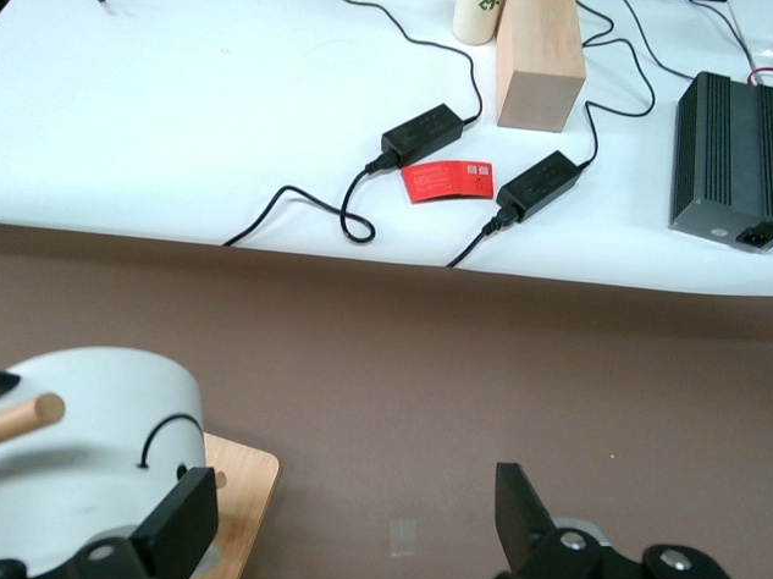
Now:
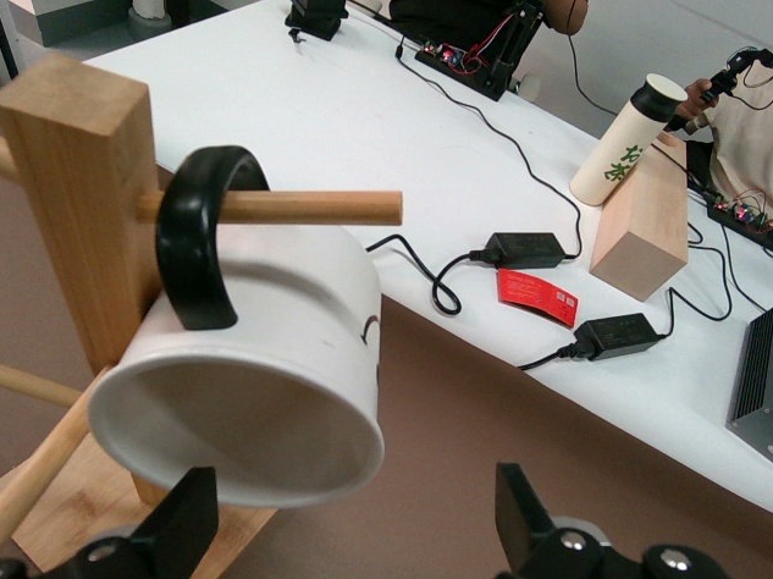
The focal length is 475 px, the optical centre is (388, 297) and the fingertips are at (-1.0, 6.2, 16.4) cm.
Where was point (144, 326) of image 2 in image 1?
out of view
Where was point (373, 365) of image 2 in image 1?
[166, 479]
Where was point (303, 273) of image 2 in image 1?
[52, 445]
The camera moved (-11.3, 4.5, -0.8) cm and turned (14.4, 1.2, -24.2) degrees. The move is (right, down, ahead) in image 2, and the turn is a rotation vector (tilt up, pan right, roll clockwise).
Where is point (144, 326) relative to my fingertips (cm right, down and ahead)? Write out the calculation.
Same point in image 1: out of view, so can't triangulate
Depth by eye ~ 14.7 cm
Right of the camera = (x - centre x) * depth / focal length = (144 - 388) * 14.7 / 475 = -7.6 cm
Down from the camera = (y - centre y) * depth / focal length = (326 - 297) * 14.7 / 475 = 0.9 cm
Offset = (right, down, depth) - fingertips = (-7.6, 0.9, 14.7) - (-1.0, 6.2, 16.4) = (-6.6, -5.3, -1.7) cm
Between the fingers? no
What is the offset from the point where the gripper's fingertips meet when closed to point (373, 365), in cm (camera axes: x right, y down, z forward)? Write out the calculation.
Same point in image 1: (166, 479)
Lens distortion: small
With the camera's turn undone = (166, 479) rotated by (-14.4, -1.2, 24.2) degrees = (39, 502)
Parallax in x = 39 - 373 = -334 px
Pixels from centre = 39 - 388 = -349 px
Depth = (focal length * move right - pixels from centre * move ahead) / parallax = (475 * (-11.3) - (-349) * (-0.8)) / (-334) = (-5367.5 - 279.2) / (-334) = -5646.7 / (-334) = 16.9 cm
Right of the camera = (x - centre x) * depth / focal length = (373 - 388) * 16.9 / 475 = -0.5 cm
Down from the camera = (y - centre y) * depth / focal length = (365 - 297) * 16.9 / 475 = 2.4 cm
Offset = (right, down, depth) - fingertips = (-0.5, 2.4, 16.9) - (-1.0, 6.2, 16.4) = (0.5, -3.8, 0.5) cm
Between the fingers? no
